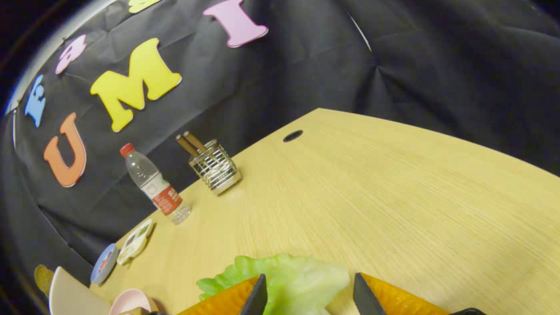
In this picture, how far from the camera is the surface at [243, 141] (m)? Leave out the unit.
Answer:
0.816
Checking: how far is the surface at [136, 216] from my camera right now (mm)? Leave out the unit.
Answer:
751
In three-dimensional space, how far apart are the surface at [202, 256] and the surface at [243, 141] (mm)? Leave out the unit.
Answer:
594
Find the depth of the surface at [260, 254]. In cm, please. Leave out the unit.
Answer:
21.6
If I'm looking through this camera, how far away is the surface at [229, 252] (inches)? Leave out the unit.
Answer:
9.8
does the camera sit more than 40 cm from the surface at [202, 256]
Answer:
No
